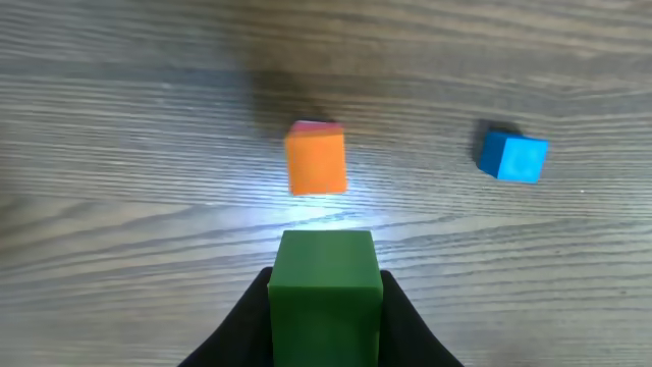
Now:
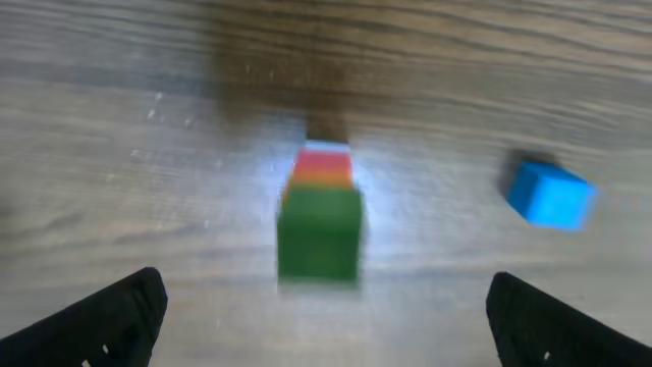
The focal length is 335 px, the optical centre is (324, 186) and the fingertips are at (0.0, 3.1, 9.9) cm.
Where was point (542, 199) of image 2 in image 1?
[510, 157]
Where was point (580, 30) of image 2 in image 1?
[520, 14]
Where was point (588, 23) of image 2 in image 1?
[527, 9]
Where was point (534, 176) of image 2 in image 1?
[500, 141]
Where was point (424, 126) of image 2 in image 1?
[399, 103]
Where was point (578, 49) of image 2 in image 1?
[520, 30]
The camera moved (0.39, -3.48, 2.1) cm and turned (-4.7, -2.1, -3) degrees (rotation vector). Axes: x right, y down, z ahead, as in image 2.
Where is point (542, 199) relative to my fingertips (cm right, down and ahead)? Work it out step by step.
Match in image 1: (510, 157)
Lens distortion: small
Without the rotation = (510, 157) rotated by (4.7, 2.1, 3) degrees = (530, 139)
Parallax in y = 139 - 199 = -60 px
Pixels from centre = 139 - 186 = -47 px
Depth = (focal length * move down - pixels from centre * move ahead) / parallax = (335 * (-3.48) - (-47) * 2.1) / (-60) = (-1165.8 - (-98.7)) / (-60) = -1067.1 / (-60) = 17.8 cm
Right of the camera = (x - centre x) * depth / focal length = (542 - 324) * 17.8 / 335 = 11.6 cm
Down from the camera = (y - centre y) * depth / focal length = (199 - 186) * 17.8 / 335 = 0.7 cm
From the fingertips = (right, down, depth) - fingertips = (11.6, 0.7, 17.8) - (0.0, 3.1, 9.9) = (11.6, -2.4, 7.9) cm
Would closing now pinch that exact spot? no
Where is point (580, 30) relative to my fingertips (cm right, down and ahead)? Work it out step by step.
Match in image 1: (520, 14)
Lens distortion: small
Without the rotation = (520, 14) rotated by (4.7, 2.1, 3) degrees = (557, -15)
Parallax in y = -15 - 30 = -45 px
Pixels from centre = -15 - 186 = -201 px
Depth = (focal length * move down - pixels from centre * move ahead) / parallax = (335 * (-3.48) - (-201) * 2.1) / (-45) = (-1165.8 - (-422.1)) / (-45) = -743.7 / (-45) = 16.5 cm
Right of the camera ~ 12.7 cm
Down from the camera ~ -7.9 cm
From the fingertips = (right, down, depth) - fingertips = (12.7, -7.9, 16.5) - (0.0, 3.1, 9.9) = (12.7, -11.0, 6.6) cm
Would closing now pinch that exact spot? no
